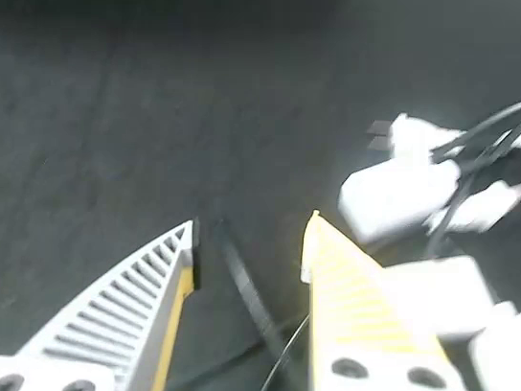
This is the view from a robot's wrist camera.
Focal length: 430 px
What's the end-to-end length of the white plug located at (389, 196) (centimetres)? Return JSON. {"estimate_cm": 6.5}
Do you know how wide the white plug located at (389, 196) is (centimetres)? Return JSON. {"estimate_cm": 3.6}
